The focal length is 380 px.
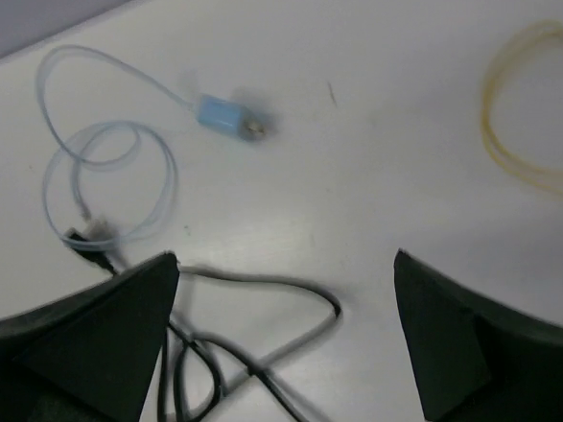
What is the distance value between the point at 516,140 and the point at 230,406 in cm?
34.8

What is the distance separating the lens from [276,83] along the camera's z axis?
0.365 metres

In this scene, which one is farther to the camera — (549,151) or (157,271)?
(549,151)

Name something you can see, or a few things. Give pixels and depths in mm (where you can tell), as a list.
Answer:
- blue charger (227,116): 331 mm
- yellow cable (486,114)
- black cable (242,356)

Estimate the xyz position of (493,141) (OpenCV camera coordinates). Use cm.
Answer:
(17.5, -5.7, 30.3)

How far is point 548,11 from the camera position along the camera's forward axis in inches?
11.67

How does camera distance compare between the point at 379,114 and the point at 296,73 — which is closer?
the point at 379,114

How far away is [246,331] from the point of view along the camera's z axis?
1.178 feet

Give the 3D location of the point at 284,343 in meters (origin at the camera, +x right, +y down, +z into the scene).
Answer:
(0.003, 0.123, 0.347)

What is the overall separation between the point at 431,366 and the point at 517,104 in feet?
0.919

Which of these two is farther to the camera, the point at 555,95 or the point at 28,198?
the point at 28,198

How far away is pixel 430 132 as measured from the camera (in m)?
0.319

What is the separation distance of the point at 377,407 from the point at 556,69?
31.6cm

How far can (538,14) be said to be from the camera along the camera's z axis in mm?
299

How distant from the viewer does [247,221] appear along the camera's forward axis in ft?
1.201

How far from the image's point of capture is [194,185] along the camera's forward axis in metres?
0.386

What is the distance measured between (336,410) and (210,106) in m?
0.290

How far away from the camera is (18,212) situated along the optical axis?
45.6 cm
